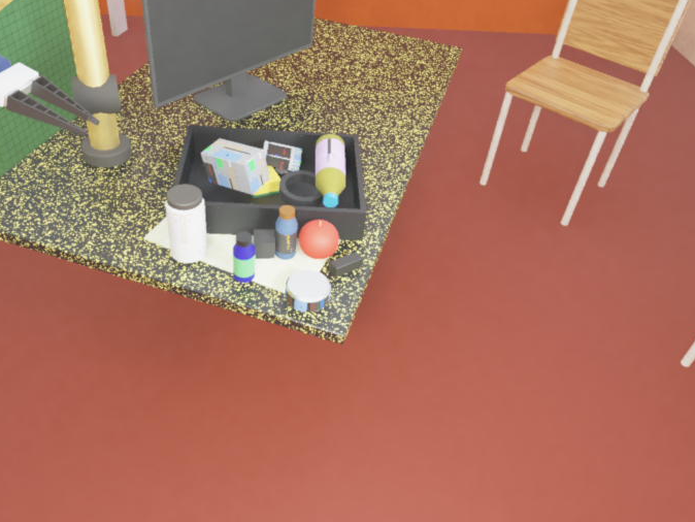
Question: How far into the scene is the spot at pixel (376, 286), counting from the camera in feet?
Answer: 7.4

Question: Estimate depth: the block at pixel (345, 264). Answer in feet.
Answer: 4.1

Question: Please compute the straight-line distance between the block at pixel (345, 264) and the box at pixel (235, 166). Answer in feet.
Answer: 1.0

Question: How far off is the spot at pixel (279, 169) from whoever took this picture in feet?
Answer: 4.9

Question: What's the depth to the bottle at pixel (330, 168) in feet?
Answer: 4.4

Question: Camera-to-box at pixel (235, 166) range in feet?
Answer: 4.4

